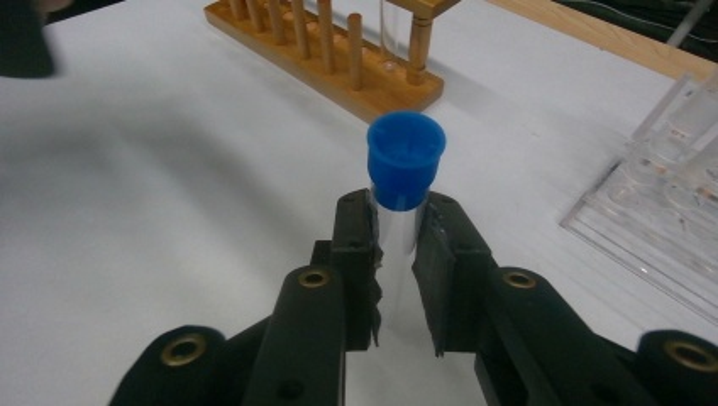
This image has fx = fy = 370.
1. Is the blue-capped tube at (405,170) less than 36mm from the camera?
No
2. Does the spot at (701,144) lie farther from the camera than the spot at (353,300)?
Yes
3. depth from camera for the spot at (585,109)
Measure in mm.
294
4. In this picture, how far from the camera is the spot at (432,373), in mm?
179
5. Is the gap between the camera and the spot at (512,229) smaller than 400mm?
Yes
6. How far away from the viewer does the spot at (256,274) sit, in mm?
209
